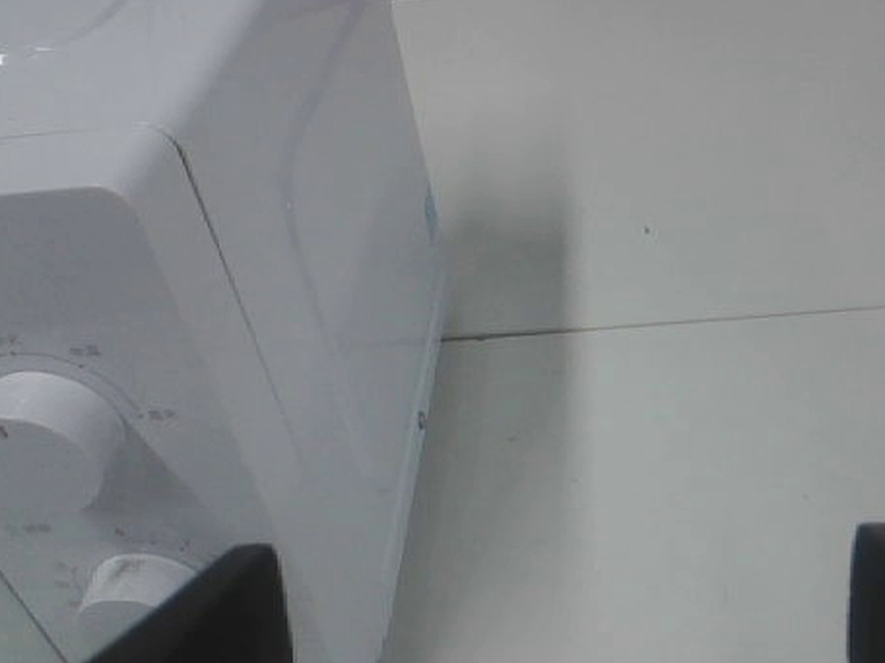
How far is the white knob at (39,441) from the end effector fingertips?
Roughly 17.6 centimeters
